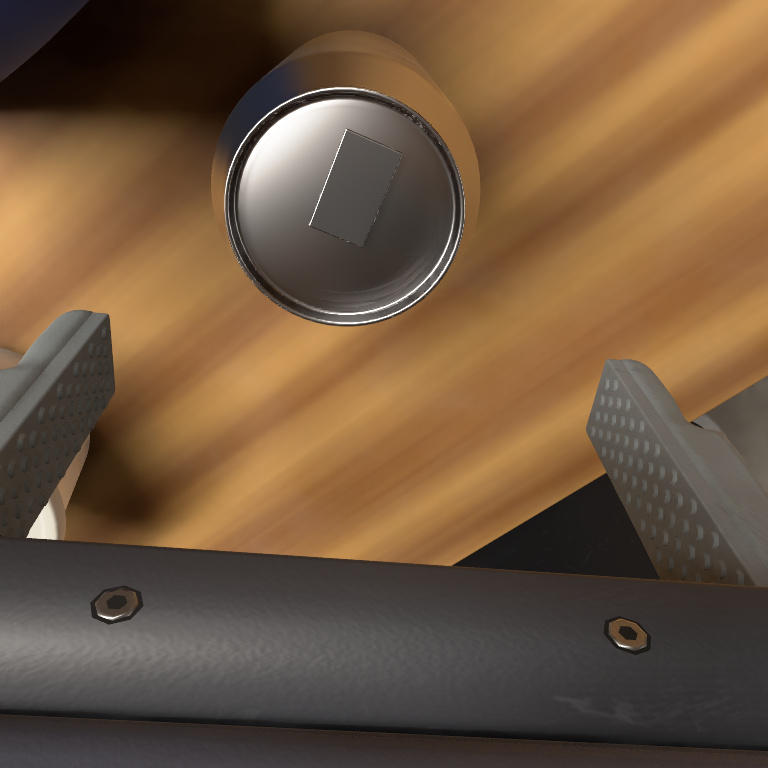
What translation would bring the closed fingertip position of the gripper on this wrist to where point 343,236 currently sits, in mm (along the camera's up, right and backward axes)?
(33, -4, -6)

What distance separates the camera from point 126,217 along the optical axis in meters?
0.295

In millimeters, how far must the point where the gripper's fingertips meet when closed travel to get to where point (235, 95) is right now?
162

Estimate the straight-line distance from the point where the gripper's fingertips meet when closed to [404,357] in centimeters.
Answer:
16.6

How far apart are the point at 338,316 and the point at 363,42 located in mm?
79

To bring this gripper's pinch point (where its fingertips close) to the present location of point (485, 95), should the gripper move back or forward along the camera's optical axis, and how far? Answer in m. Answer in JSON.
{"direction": "forward", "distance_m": 0.112}

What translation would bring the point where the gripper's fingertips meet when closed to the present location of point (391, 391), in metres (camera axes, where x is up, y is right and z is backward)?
(-0.006, 0.009, -0.174)

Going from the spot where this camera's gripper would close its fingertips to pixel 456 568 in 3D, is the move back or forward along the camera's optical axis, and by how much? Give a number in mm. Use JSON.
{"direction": "back", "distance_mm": 86}

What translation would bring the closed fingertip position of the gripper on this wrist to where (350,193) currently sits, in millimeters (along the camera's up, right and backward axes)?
(42, -2, -1)

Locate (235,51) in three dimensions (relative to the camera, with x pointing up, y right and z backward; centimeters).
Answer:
(12.4, -5.5, -26.6)

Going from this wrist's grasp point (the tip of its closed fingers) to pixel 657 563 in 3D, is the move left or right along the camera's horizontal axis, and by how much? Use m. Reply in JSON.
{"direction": "right", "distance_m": 0.055}

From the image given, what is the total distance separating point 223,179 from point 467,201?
5.8cm

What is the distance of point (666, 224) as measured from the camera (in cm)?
30.2

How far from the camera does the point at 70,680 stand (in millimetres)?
60

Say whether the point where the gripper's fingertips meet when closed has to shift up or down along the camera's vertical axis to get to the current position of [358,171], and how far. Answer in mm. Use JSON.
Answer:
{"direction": "up", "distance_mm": 46}

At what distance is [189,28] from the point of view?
26.2cm

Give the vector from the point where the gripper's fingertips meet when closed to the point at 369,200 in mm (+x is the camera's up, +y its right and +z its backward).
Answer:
(40, 2, -2)

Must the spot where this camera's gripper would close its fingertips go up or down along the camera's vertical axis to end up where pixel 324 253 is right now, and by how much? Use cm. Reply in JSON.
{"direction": "up", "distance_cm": 2.9}

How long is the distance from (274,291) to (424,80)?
61mm

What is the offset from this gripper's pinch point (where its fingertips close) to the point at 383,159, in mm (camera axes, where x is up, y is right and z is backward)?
(49, 5, 2)
